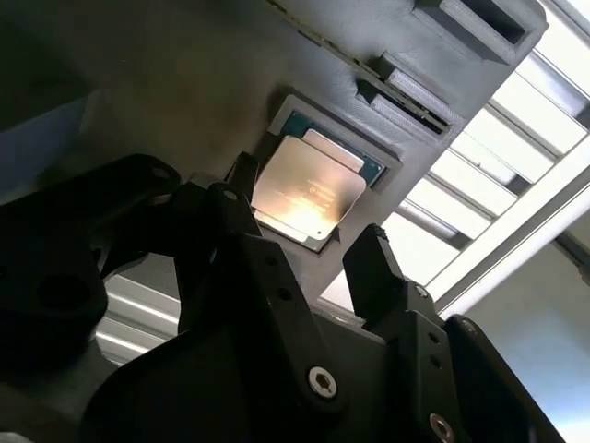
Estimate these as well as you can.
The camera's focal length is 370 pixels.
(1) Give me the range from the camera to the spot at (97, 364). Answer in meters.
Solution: About 0.062 meters.
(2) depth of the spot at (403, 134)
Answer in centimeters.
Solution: About 16.0 centimeters.
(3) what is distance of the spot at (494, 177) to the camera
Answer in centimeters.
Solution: About 18.0 centimeters.
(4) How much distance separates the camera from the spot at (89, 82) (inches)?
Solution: About 5.8 inches.
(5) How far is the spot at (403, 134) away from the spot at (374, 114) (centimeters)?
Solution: About 1.6 centimeters.
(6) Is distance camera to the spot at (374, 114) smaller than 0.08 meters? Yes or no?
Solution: No.
